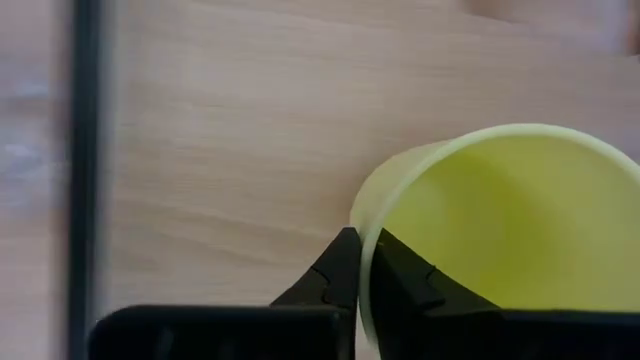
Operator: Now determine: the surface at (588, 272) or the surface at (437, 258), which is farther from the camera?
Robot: surface at (437, 258)
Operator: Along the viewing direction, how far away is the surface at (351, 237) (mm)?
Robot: 94
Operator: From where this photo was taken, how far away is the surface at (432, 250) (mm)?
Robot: 168
